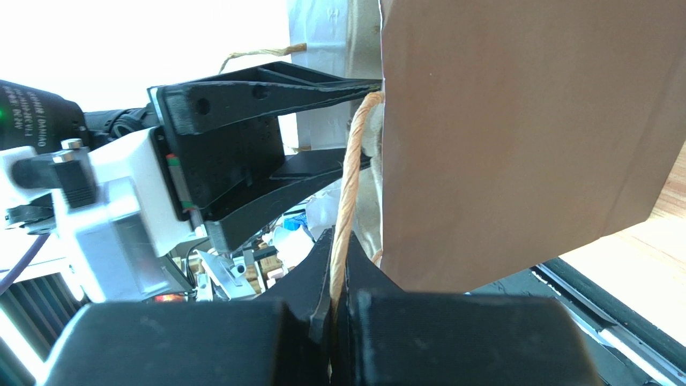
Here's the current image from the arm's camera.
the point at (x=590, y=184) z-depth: 23.8 centimeters
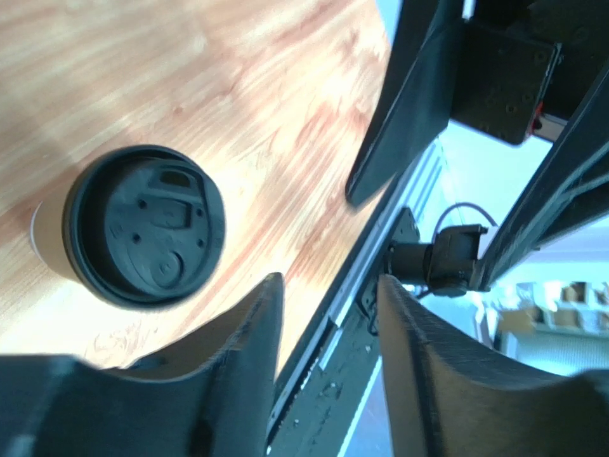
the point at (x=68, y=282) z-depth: 27.8 centimeters
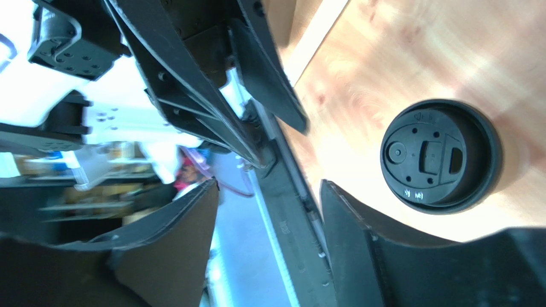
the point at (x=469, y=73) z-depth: 27.2 centimeters
